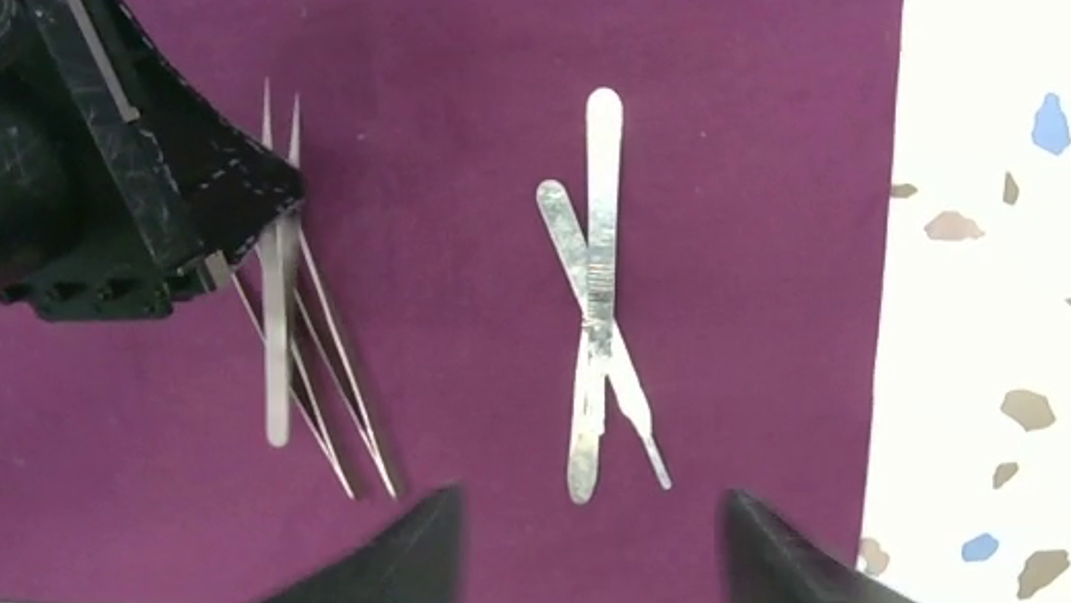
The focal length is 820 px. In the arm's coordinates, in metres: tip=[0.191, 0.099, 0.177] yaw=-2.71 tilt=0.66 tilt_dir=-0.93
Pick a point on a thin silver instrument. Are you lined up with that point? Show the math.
Thin silver instrument: pixel (552, 197)
Going straight down, the gripper lands at: (664, 358)
Gap right in the image ≈ -0.041 m
Gap up in the image ≈ 0.059 m
Image right, in the arm's axes = (cos(yaw), sin(yaw)) = (cos(-2.71), sin(-2.71)) = (-0.908, -0.418)
Image up, in the arm's axes = (-sin(yaw), cos(yaw)) = (0.418, -0.908)
Move = gap right × image right + gap up × image up = -0.041 × (-0.908, -0.418) + 0.059 × (0.418, -0.908) = (0.062, -0.036) m
New position = tip + move = (0.191, 0.099) + (0.062, -0.036) = (0.253, 0.063) m
Distance to move = √(0.062² + (-0.036)²) = 0.072 m
Lined up (within 0.02 m)? 0.072 ≥ 0.02, so no
